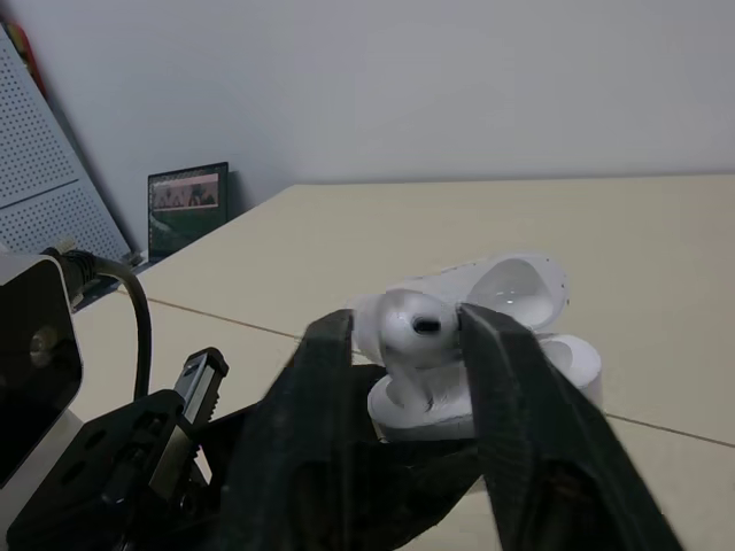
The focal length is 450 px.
In this image, the depth of the earbud @ (414, 330) is roughly 10 cm.
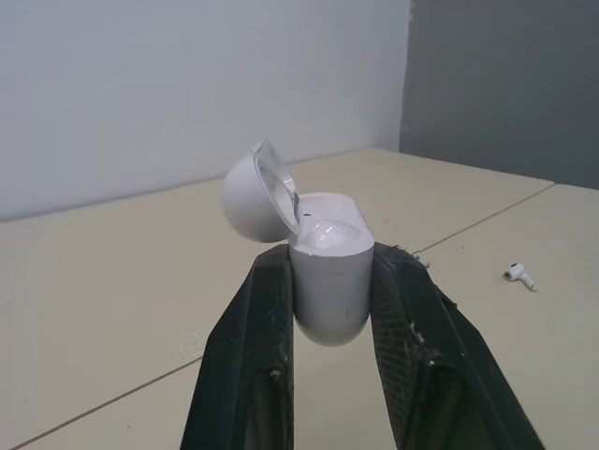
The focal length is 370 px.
In this image, the depth of the small earbud @ (518, 274) is roughly 31 cm.
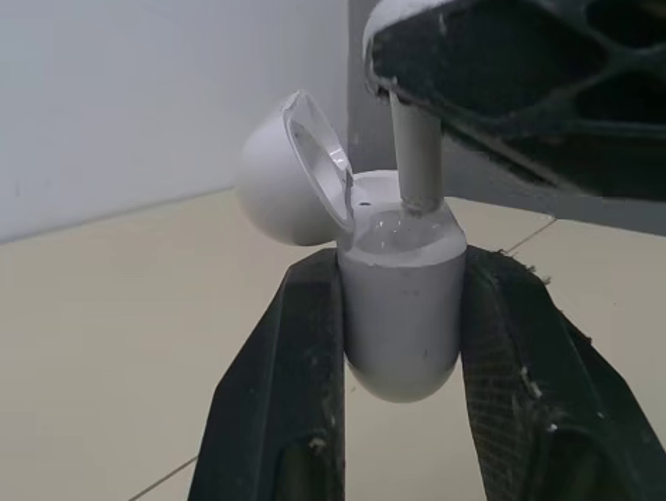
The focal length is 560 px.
In this image, the depth of the white earbud case @ (399, 312) is roughly 8 cm.
